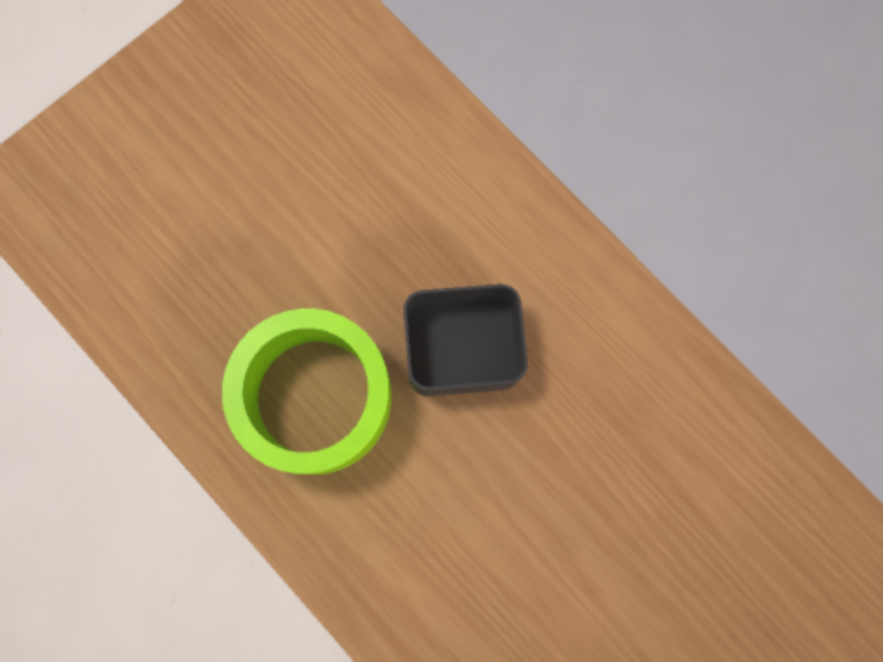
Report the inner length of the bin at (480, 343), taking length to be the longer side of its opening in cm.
~7.1 cm
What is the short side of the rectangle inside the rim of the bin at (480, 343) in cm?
~6.0 cm
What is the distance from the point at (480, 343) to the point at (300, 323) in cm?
~12.3 cm
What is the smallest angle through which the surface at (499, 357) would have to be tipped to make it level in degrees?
~0°
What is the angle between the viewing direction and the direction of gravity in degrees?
~11°
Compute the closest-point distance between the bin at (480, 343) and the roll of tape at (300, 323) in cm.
~1.3 cm
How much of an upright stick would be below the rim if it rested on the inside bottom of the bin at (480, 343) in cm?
~3.5 cm
